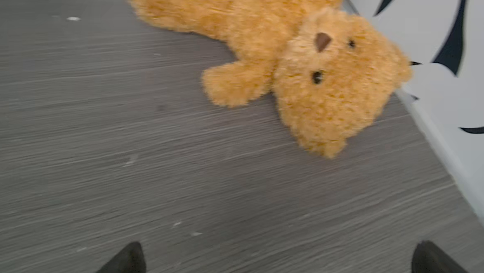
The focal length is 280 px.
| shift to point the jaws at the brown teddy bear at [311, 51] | Right: 3 cm, up: 1 cm. |
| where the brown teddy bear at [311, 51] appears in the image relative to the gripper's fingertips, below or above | Above. |
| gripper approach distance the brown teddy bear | 18 cm. |
